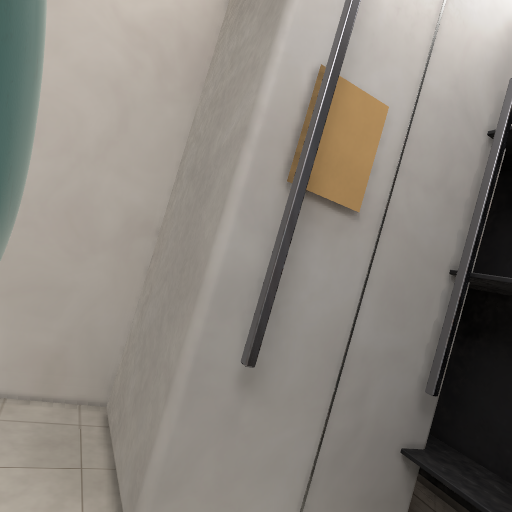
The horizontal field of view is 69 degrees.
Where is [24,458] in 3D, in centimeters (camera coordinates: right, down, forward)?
(-82.4, 72.1, 133.2)

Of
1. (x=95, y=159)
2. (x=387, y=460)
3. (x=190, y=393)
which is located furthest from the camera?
(x=95, y=159)

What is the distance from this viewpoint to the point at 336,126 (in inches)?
47.23

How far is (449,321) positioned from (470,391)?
49.2cm

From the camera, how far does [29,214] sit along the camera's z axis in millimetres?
1665

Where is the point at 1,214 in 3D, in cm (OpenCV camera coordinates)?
(-11.7, -1.9, 17.2)

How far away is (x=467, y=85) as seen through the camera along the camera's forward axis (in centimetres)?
147.6

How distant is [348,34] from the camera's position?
1107mm

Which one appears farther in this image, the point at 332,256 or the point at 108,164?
the point at 108,164

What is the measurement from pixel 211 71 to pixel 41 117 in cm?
79.5

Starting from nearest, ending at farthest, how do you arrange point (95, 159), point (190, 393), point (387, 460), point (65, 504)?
point (190, 393), point (65, 504), point (387, 460), point (95, 159)

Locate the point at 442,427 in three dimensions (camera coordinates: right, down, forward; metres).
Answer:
(0.877, 0.806, 1.760)

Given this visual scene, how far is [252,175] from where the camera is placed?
111.4 centimetres

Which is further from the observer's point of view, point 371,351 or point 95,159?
point 95,159

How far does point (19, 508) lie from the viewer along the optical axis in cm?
110.9

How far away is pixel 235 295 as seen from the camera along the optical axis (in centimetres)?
112.7

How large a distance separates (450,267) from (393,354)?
0.437 meters

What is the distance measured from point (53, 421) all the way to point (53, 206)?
946 millimetres

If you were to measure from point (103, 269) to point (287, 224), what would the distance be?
1.125 m

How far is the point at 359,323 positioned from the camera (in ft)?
4.428

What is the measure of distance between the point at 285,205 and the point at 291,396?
63.3 cm

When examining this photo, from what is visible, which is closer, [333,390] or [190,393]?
[190,393]

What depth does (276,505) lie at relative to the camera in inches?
49.83
